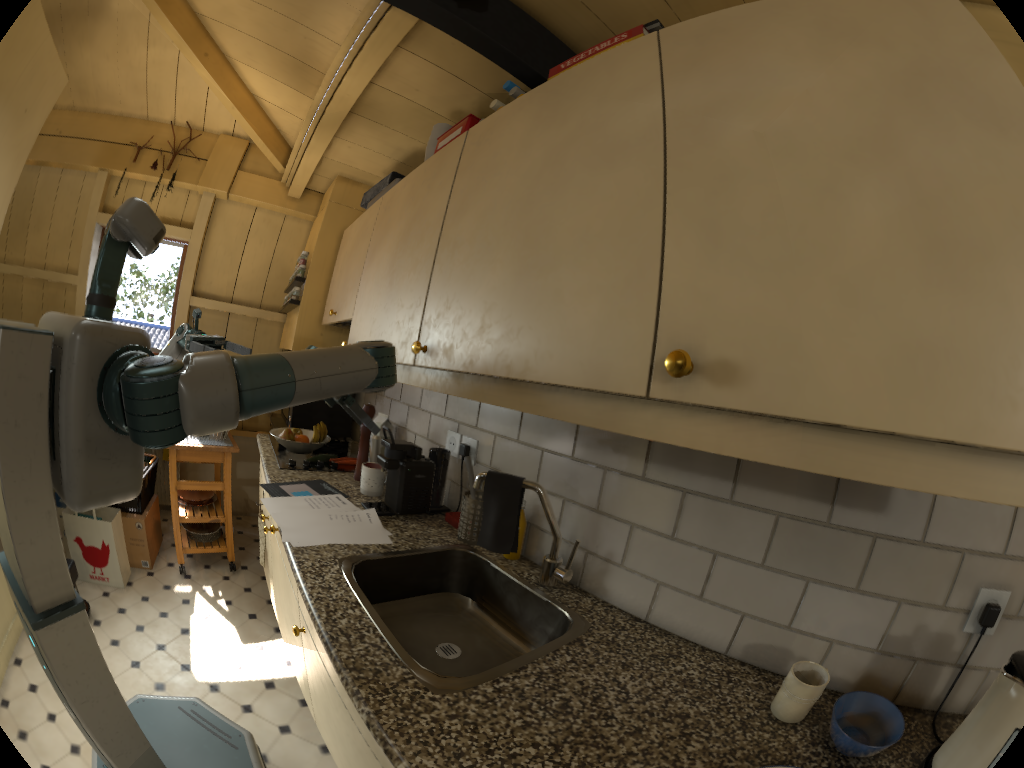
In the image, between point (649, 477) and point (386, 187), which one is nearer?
point (649, 477)

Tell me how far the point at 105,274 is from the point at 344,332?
1580 millimetres

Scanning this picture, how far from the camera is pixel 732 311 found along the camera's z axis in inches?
13.90

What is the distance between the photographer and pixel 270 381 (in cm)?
46.8

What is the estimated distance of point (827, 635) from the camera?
380 mm

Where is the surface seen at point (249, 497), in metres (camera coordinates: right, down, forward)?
(-2.093, 0.905, 2.349)

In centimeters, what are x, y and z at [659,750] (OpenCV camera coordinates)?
(20.4, 50.6, 30.2)

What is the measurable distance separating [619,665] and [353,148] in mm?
2139

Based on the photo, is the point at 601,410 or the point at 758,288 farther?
the point at 601,410

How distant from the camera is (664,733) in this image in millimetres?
336

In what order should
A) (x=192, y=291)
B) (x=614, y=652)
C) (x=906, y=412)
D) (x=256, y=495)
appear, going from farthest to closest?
(x=256, y=495) → (x=192, y=291) → (x=614, y=652) → (x=906, y=412)

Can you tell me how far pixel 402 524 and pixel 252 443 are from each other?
213.9cm

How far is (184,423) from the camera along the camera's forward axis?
351mm

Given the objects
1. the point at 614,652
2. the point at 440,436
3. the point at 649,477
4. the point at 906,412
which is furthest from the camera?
the point at 440,436

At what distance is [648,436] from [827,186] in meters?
0.380

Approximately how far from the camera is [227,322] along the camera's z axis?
76.41 inches

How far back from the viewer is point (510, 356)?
0.616 metres

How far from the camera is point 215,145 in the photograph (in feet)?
4.526

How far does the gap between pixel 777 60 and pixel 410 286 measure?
960mm

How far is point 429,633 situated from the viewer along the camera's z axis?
2.450 feet

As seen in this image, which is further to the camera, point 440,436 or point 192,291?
point 192,291

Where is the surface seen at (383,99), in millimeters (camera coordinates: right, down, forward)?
(-503, -1113, 1092)

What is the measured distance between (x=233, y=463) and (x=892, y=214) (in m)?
3.361
